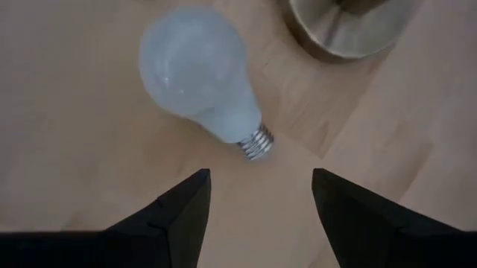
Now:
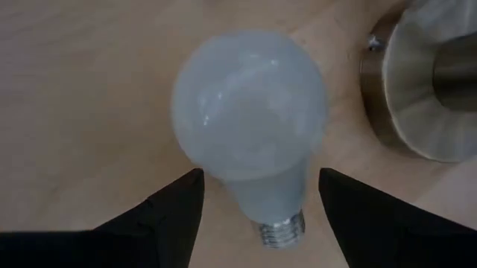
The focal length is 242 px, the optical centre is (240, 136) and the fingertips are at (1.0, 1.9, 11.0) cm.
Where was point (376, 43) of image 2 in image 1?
out of view
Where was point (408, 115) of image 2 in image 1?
[324, 30]
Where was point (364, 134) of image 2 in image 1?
[302, 59]
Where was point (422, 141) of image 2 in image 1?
[349, 46]
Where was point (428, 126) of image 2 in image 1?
[350, 34]
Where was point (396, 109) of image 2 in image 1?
[313, 31]
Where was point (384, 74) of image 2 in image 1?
[294, 7]
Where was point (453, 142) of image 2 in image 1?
[371, 37]
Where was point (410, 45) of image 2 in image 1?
out of view
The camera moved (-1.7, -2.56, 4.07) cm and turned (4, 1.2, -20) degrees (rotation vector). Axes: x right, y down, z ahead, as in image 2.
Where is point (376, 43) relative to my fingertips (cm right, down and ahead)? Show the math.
In image 1: out of view, so can't triangulate
Depth by eye: about 12.9 cm
Right of the camera: about 7.4 cm
Down from the camera: about -5.0 cm
Offset = (right, down, depth) - fingertips = (7.4, -5.0, 12.9) - (1.0, 1.9, 11.0) = (6.4, -6.9, 1.9) cm
Between the fingers? no
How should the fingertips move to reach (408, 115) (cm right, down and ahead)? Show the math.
In image 1: (324, 30)
Lens distortion: small
With the camera's turn undone = (324, 30) rotated by (-4, -1.2, 20) degrees = (344, 83)
Disparity in x = 344 - 408 = -64 px
Pixels from centre = 344 - 240 = 104 px
Depth = (focal length * move right - pixels from centre * move ahead) / disparity = (242 * (-1.7) - 104 * 4.07) / (-64) = (-411.4 - 423.28) / (-64) = -834.68 / (-64) = 13.0 cm
Right of the camera: about 9.2 cm
Down from the camera: about -1.2 cm
Offset = (right, down, depth) - fingertips = (9.2, -1.2, 13.0) - (1.0, 1.9, 11.0) = (8.2, -3.1, 2.0) cm
Between the fingers? no
